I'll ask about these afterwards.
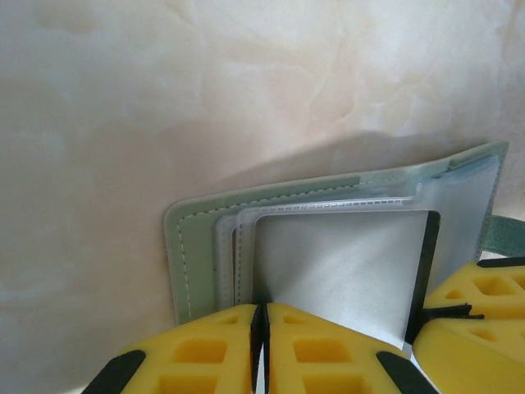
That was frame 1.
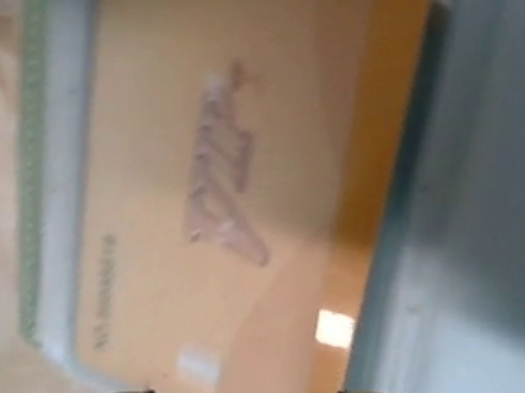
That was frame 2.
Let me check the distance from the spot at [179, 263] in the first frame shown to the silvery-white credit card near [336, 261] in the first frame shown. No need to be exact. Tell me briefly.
That's roughly 2 in.

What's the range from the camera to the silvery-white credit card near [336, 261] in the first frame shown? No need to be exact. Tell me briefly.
Around 4 in.

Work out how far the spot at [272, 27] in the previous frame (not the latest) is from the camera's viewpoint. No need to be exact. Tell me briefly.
Looks like 3 in.

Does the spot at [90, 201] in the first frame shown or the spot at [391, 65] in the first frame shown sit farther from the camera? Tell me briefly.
The more distant is the spot at [391, 65] in the first frame shown.

